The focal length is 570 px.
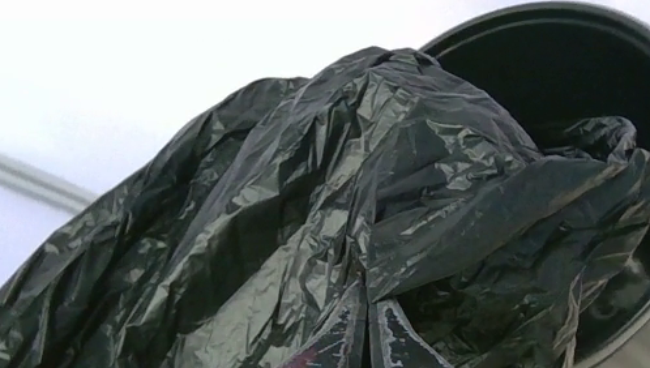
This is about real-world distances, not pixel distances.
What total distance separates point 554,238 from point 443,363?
67 mm

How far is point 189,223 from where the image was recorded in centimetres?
20.7

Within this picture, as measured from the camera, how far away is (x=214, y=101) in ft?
2.27

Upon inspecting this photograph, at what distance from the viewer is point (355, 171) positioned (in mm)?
158

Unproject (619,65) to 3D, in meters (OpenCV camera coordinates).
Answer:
(0.172, -0.069, 0.317)

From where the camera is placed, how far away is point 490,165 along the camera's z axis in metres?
0.14

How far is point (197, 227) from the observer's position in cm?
18.1

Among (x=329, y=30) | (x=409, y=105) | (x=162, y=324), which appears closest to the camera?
(x=409, y=105)

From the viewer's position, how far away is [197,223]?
18.4cm

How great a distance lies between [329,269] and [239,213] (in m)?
0.04

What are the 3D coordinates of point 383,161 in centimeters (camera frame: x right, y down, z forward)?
(1.5, -0.6, 14.5)

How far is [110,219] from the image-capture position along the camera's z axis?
0.21m

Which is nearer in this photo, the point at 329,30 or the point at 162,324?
the point at 162,324

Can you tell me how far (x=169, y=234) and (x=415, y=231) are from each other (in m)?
0.11

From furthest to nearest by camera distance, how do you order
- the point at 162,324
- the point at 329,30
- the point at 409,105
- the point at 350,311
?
the point at 329,30 → the point at 162,324 → the point at 409,105 → the point at 350,311

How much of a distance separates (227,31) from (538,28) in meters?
0.34

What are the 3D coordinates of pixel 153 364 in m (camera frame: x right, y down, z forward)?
(-0.053, 0.057, 0.179)

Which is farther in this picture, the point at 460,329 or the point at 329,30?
the point at 329,30

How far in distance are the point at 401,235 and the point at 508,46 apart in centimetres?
27.9

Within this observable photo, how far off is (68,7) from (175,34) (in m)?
0.10

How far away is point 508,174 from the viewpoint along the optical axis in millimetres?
136

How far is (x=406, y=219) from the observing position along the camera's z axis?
134mm

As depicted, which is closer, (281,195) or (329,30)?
(281,195)
